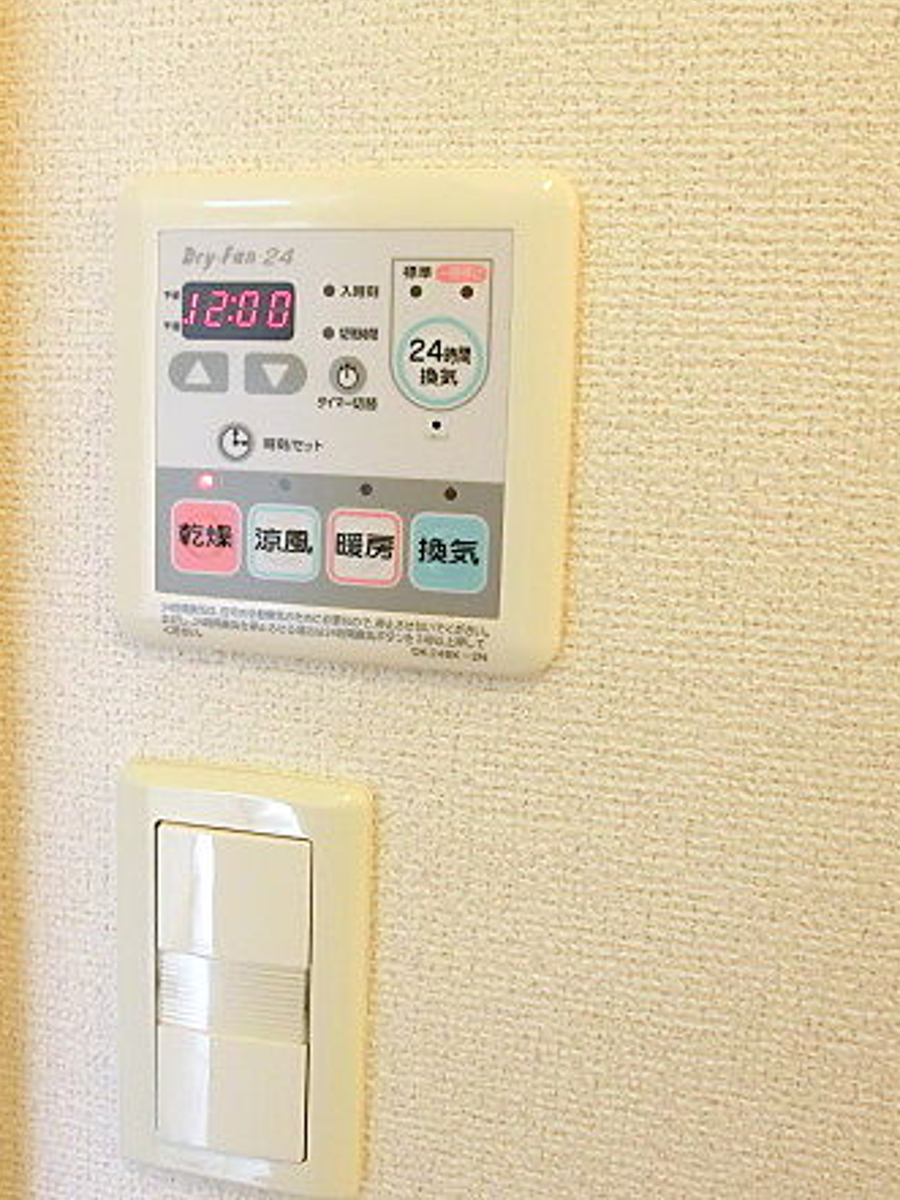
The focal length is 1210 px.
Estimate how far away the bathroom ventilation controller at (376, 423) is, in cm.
29.3
